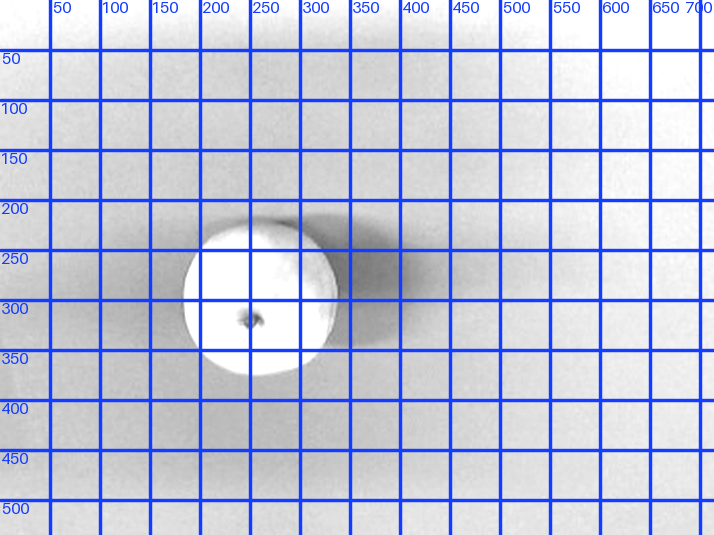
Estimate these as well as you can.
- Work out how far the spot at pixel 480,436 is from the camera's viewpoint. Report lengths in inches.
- ~19.5 in
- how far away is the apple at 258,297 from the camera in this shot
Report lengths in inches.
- ~16.3 in
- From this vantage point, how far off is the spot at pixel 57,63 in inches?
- ~18.1 in
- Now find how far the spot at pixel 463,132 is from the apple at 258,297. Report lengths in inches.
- ~5.5 in
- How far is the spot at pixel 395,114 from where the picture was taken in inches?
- ~17.1 in
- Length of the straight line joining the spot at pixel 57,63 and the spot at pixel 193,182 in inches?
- ~3.6 in
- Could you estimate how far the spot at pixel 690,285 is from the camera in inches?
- ~17.2 in
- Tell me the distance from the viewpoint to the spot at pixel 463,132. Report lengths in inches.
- ~17.0 in
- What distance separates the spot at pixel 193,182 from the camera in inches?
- ~18.5 in
